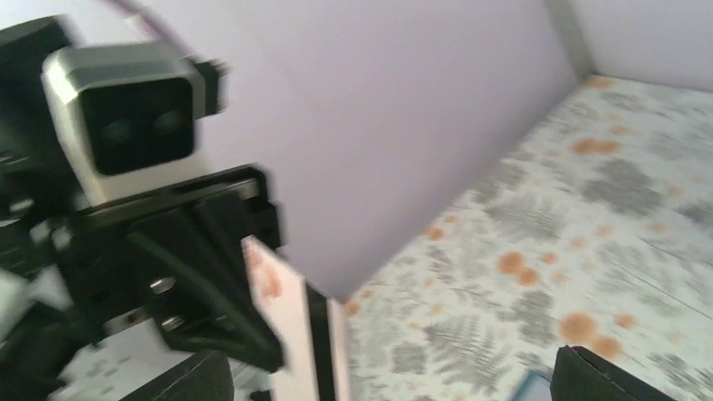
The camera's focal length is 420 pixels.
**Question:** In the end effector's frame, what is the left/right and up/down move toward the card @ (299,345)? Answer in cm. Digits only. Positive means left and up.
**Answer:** [3.2, -2.4]

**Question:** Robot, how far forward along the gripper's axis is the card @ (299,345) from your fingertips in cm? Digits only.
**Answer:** 3.4

